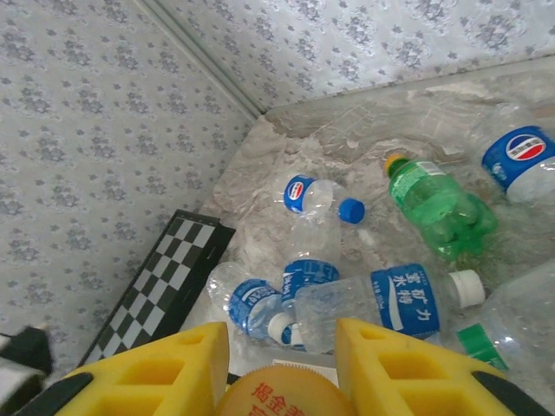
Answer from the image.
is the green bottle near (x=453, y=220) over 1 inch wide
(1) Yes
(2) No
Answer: (1) Yes
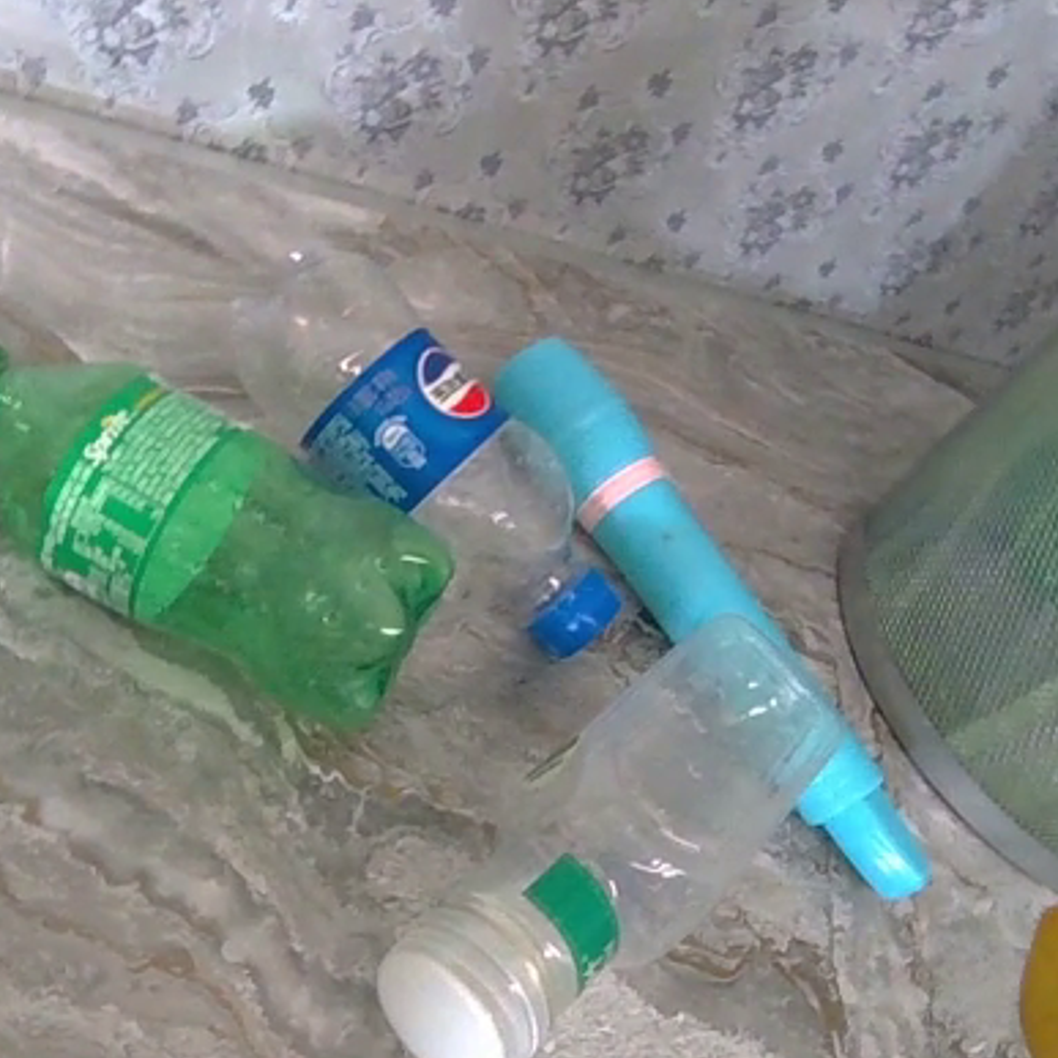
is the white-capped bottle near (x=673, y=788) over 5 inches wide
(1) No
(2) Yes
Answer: (1) No
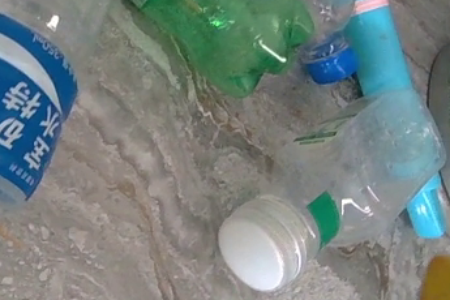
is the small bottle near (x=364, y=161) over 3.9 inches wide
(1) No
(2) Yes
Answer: (1) No
